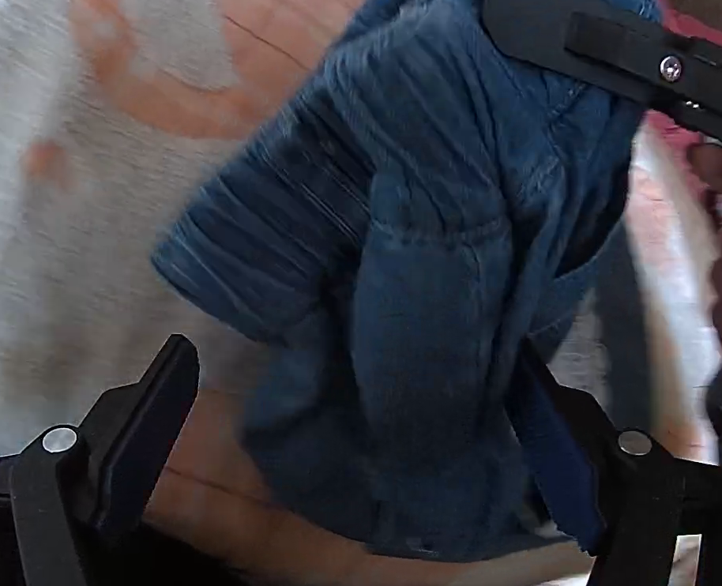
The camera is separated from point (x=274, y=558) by 14.0 centimetres.
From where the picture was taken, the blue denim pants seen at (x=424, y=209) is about 9.6 centimetres away.
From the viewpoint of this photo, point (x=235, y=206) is 11.3 centimetres away.
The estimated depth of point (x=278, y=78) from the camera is 18.0 centimetres.
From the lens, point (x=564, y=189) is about 9.6 centimetres away.
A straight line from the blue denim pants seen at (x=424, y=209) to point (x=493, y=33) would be 3.8 centimetres long.
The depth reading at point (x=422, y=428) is 11.7 centimetres.
